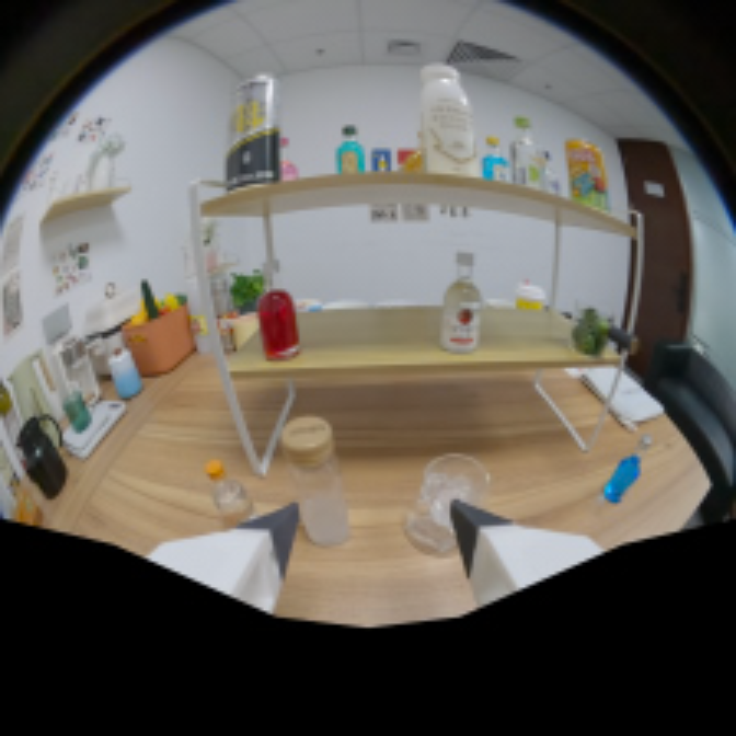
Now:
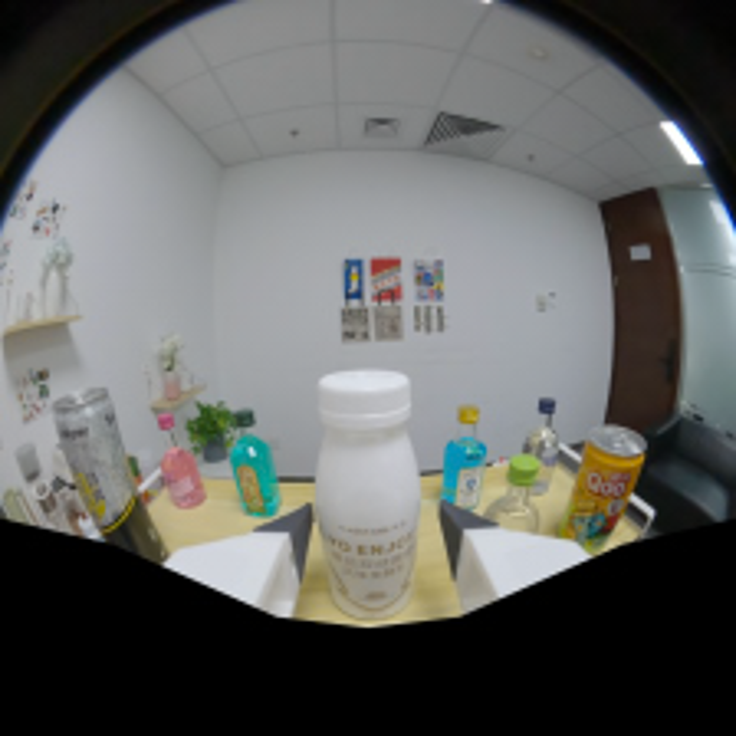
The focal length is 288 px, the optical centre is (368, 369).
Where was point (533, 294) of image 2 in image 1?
hidden
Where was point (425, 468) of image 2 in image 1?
hidden
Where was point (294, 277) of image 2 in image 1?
[323, 165]
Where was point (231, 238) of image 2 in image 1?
hidden
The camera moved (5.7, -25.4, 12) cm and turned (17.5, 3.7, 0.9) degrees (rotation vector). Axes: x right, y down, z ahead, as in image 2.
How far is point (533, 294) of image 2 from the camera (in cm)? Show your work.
In image 1: hidden, so can't triangulate
Estimated depth ≈ 195.0 cm
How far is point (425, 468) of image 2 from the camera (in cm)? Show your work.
In image 1: hidden, so can't triangulate
Estimated depth ≈ 214.1 cm
